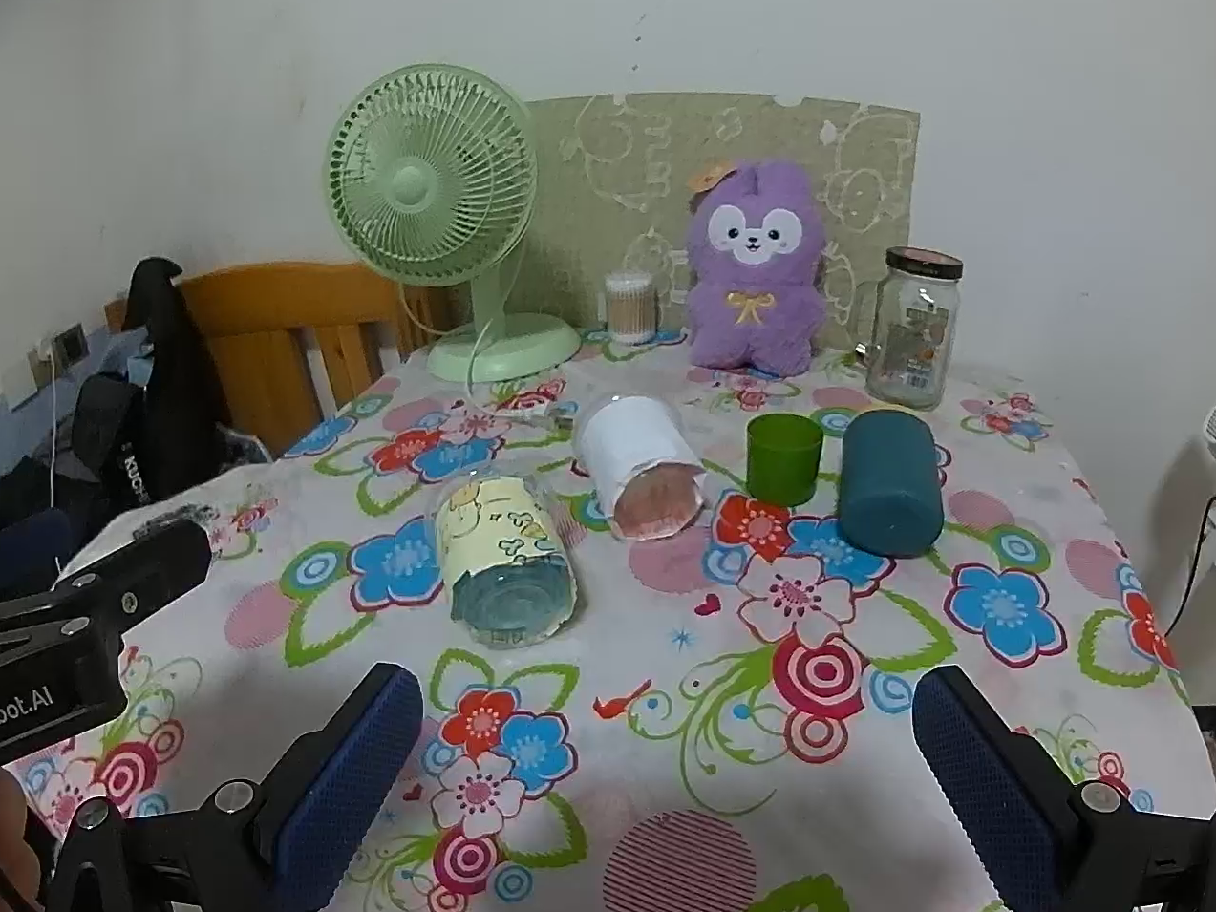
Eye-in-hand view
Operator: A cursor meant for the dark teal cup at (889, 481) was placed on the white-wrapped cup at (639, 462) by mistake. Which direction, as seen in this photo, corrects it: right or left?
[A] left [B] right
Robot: [B]
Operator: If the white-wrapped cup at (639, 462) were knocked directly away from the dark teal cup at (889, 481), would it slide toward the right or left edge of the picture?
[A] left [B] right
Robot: [A]
